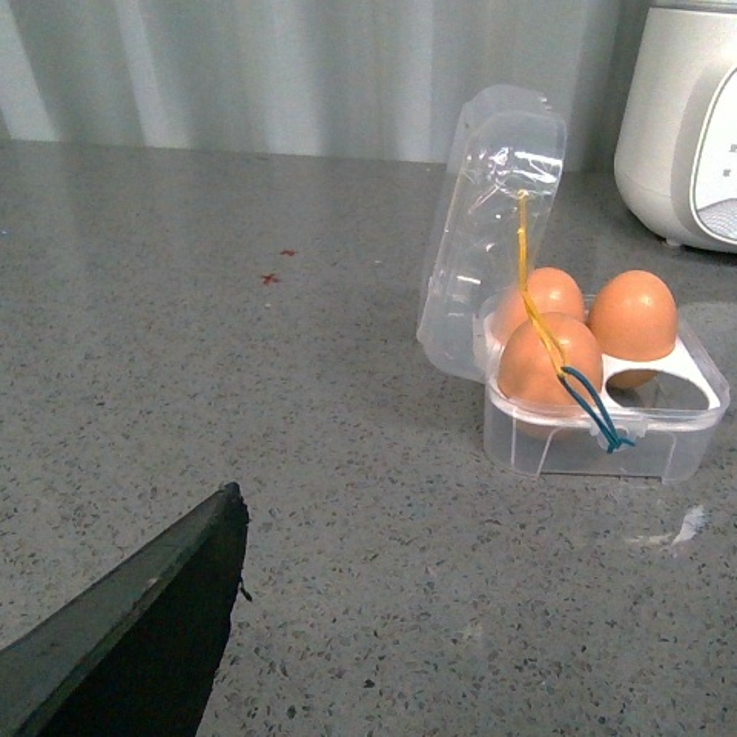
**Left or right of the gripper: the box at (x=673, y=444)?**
right

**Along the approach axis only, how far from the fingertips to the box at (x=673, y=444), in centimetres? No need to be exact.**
12 cm

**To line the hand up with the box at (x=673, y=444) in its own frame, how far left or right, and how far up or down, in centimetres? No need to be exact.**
8 cm right; 7 cm down

